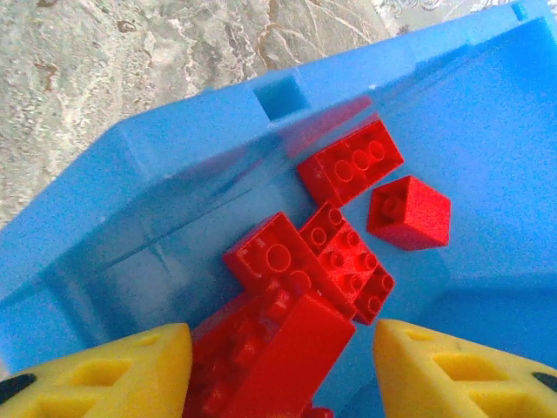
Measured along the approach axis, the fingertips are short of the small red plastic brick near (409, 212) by 106 millimetres.
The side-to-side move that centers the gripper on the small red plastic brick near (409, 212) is 74 millimetres to the right.
